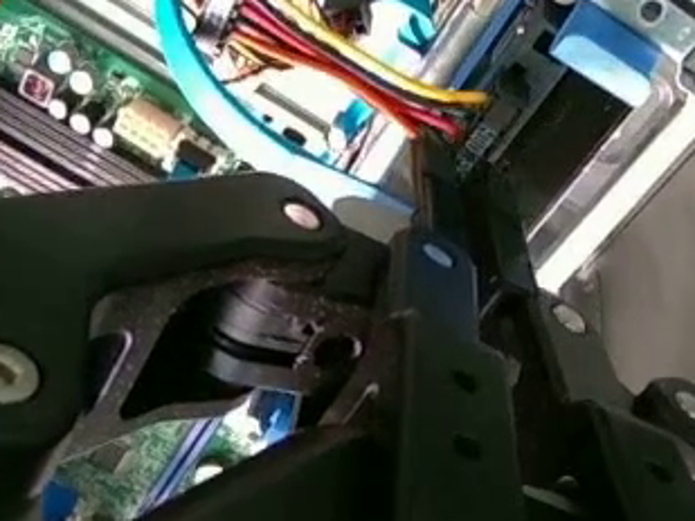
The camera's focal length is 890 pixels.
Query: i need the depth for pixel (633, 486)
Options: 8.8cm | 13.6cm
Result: 8.8cm
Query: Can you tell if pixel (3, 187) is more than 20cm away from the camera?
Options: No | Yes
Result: Yes
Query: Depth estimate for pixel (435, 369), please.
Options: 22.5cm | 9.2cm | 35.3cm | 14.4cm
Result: 9.2cm
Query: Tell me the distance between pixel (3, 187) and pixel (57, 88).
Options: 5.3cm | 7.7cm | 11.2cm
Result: 5.3cm
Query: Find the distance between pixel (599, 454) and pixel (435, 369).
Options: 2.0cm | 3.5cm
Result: 2.0cm
